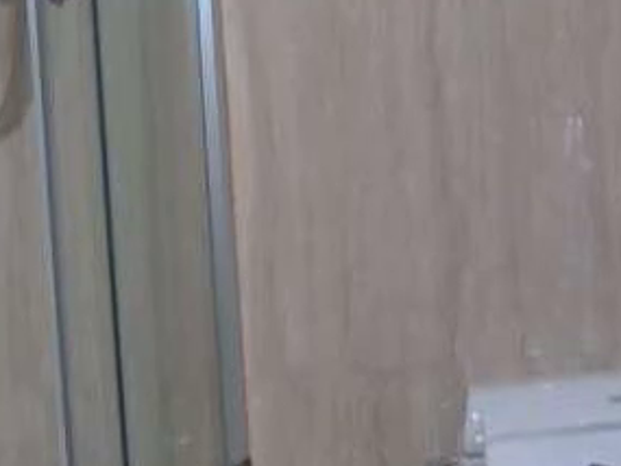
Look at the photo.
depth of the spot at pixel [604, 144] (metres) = 1.122
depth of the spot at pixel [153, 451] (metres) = 1.208
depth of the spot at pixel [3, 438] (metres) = 1.318
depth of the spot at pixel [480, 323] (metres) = 1.167
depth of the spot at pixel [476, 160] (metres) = 1.162
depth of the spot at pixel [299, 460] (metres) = 1.237
